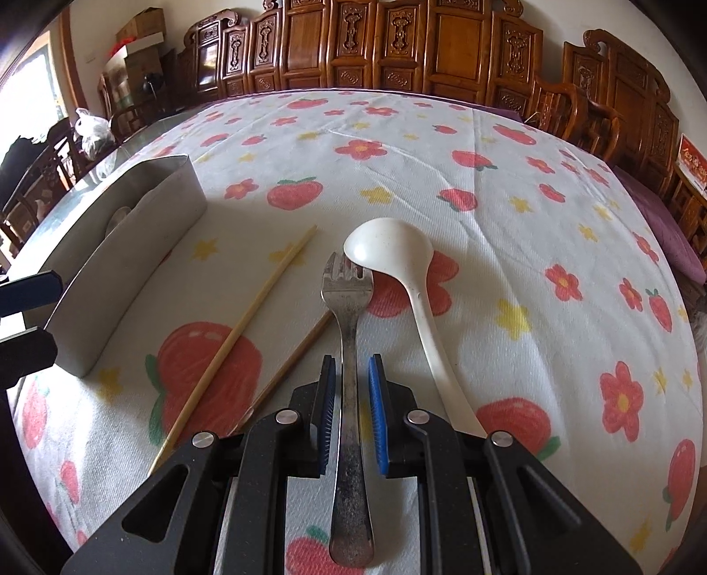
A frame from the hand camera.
The range from the camera to the surface at x=570, y=259 is 168 mm.
The image puts the surface at x=548, y=254 at a depth of 171 mm.
Comparing how far the surface at x=279, y=103 and the surface at x=363, y=239 are from the camera, the nearer is the surface at x=363, y=239.
